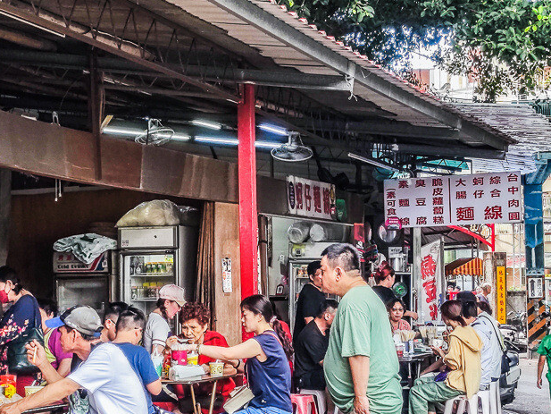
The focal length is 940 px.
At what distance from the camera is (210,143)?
13.6 m

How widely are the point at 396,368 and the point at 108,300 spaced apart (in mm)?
7200

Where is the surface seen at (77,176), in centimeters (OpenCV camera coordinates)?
(-190, -29, 896)

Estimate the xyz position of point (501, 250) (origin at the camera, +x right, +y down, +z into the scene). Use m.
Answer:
(9.45, 1.86, 40.23)

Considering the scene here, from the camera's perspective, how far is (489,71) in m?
17.7

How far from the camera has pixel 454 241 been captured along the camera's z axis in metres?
23.5

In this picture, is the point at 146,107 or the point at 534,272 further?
the point at 534,272

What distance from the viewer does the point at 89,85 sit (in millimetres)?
9138

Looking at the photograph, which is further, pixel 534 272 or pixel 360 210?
pixel 534 272

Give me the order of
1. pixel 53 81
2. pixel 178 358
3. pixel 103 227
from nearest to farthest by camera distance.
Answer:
1. pixel 178 358
2. pixel 53 81
3. pixel 103 227

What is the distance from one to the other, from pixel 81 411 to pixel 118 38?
3597 millimetres

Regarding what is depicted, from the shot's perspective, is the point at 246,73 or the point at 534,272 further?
the point at 534,272

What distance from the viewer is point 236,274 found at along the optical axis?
39.0ft

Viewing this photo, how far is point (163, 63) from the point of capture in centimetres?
898

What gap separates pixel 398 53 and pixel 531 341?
433 inches

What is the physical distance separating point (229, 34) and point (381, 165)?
7625 millimetres

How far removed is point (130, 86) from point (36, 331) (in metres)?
2.82

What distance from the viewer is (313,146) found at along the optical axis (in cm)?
1524

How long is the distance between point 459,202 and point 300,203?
8.31ft

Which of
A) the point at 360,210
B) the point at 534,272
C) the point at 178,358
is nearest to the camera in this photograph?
the point at 178,358

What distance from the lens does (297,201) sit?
13827 millimetres

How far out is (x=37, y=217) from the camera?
12992mm

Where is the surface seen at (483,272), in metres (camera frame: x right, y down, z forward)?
(6.73, 2.13, 31.00)
